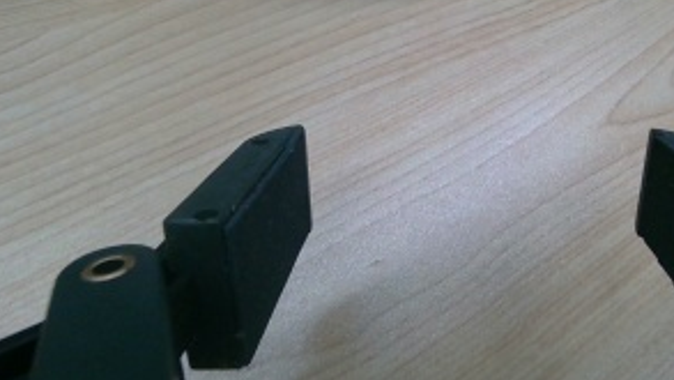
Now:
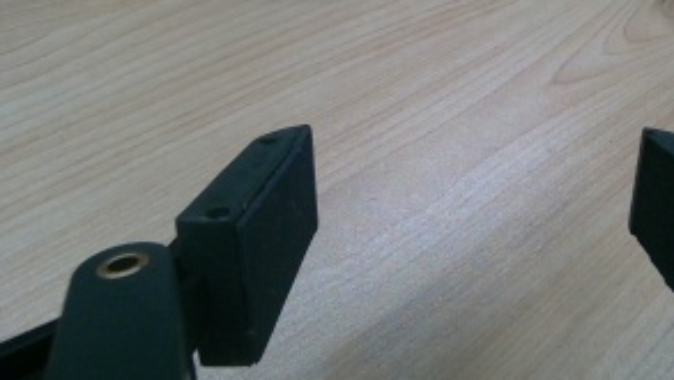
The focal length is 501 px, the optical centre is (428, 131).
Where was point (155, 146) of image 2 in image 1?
[137, 179]
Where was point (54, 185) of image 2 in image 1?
[19, 222]
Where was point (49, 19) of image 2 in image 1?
[43, 18]
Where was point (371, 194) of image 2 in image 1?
[378, 258]
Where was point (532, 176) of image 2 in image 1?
[575, 245]
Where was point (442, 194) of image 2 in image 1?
[464, 263]
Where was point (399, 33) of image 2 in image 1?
[428, 50]
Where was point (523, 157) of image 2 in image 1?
[565, 219]
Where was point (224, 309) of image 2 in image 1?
on the gripper
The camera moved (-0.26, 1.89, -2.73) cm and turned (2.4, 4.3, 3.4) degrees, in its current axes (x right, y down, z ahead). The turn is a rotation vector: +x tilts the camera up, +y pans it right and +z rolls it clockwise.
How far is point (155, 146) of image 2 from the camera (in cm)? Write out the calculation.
Same point in image 1: (137, 179)
Lens distortion: small
Corrected for the turn = (137, 179) rotated by (-2.4, -4.3, -3.4) degrees = (87, 222)
Shift in y = 222 - 146 = 76 px
Pixels from centre = 222 - 131 = 91 px
Depth = (focal length × move down - pixels from centre × move ahead) / shift = (501 × 1.89 - 91 × (-2.73)) / 76 = (946.89 - (-248.43)) / 76 = 1195.32 / 76 = 15.7 cm
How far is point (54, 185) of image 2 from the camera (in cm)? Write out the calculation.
Same point in image 1: (19, 222)
Lens distortion: small
Corrected for the turn = (19, 222) rotated by (-2.4, -4.3, -3.4) degrees = (-45, 278)
Shift in x = -45 - 54 = -99 px
Pixels from centre = -45 - 428 = -473 px
Depth = (focal length × move right - pixels from centre × move ahead) / shift = (501 × (-0.26) - (-473) × (-2.73)) / (-99) = (-130.26 - 1291.29) / (-99) = -1421.55 / (-99) = 14.4 cm
